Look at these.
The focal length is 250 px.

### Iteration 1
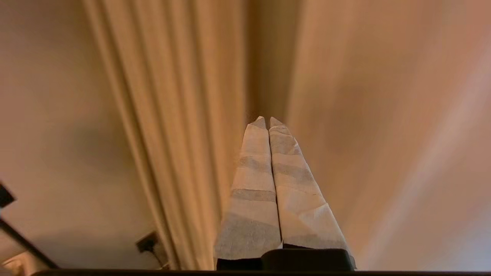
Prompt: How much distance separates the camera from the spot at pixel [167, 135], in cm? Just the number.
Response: 61.1

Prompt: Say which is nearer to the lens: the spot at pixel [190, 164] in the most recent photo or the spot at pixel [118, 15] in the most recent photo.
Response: spot at pixel [118, 15] in the most recent photo

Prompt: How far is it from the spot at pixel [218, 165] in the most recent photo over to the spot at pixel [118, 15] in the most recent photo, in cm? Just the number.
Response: 35.9


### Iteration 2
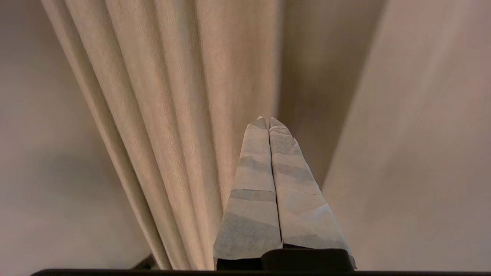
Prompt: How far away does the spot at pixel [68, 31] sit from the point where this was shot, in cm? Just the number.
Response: 35.1

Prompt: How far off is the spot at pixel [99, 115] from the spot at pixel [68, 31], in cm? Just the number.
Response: 15.4

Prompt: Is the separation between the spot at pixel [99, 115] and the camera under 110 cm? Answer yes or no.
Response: Yes

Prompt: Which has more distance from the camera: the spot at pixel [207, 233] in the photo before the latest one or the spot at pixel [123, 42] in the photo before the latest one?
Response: spot at pixel [207, 233] in the photo before the latest one

